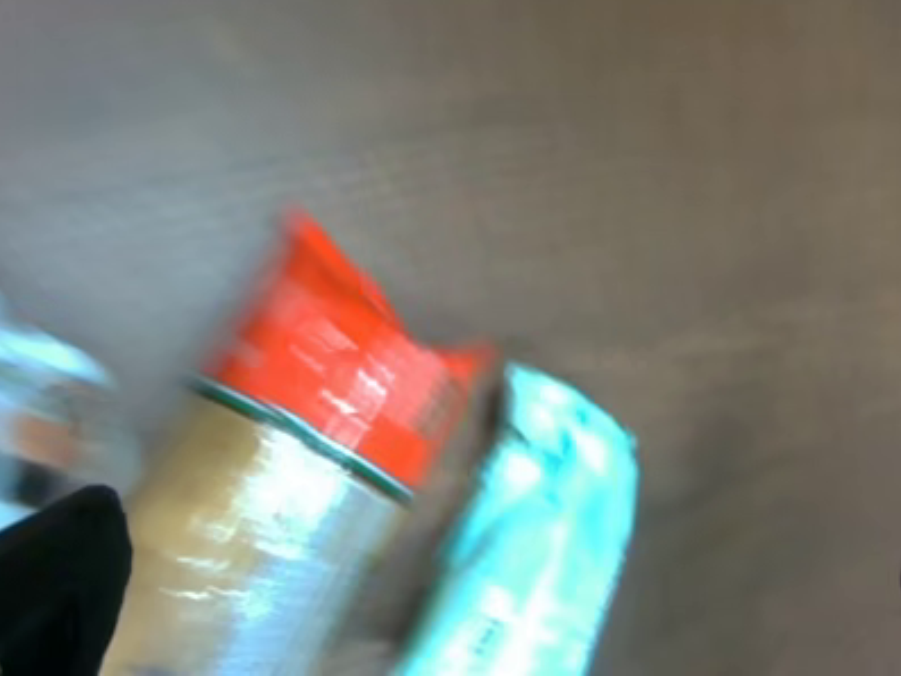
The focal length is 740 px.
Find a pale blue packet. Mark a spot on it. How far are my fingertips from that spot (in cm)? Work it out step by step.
Where the fingertips would meet: at (499, 531), depth: about 9.5 cm
Pale blue packet: at (532, 554), depth: about 27.2 cm
Forward = object depth - fingertip depth = 27.2 - 9.5 = 17.7 cm
Right of the fingertips: about 1.0 cm
Down from the fingertips: about 7.1 cm
Distance = sqrt(forward^2 + right^2 + down^2) = sqrt(17.7^2 + 1.0^2 + 7.1^2) = 19.1 cm
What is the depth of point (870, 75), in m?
0.477
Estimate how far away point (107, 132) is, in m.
0.253
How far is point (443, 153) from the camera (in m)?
0.315
